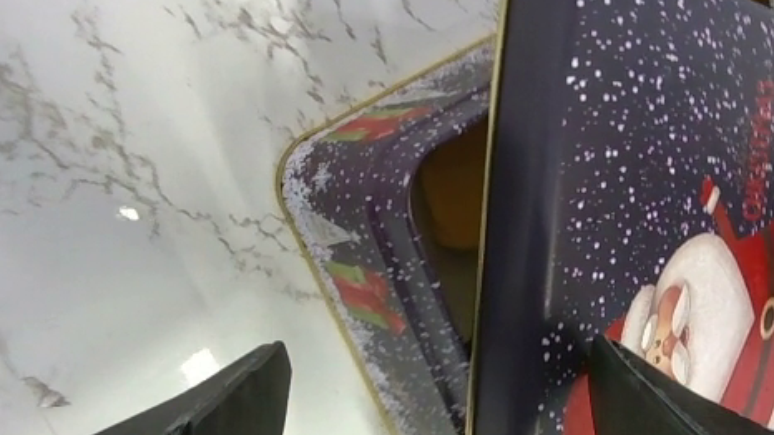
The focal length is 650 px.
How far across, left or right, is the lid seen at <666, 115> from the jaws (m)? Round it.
right 0.05 meters

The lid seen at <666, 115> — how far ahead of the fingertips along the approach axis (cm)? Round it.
5 centimeters

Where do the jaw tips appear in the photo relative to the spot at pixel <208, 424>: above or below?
above

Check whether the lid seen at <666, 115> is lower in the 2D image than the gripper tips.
no

